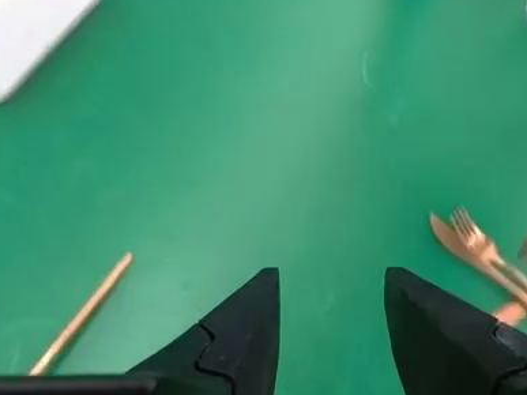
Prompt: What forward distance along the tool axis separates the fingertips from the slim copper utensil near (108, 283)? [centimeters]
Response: Roughly 19.3cm ahead of the tips.

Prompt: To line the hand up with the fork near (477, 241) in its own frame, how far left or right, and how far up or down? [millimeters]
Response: The alignment correction needed for the fork near (477, 241) in the gripper's own frame is 150mm to the right and 101mm down.

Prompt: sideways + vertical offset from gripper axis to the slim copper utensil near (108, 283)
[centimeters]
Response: Move the gripper 14.9cm to the left and 10.7cm down.

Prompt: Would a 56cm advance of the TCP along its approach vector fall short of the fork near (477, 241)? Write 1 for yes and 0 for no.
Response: 0

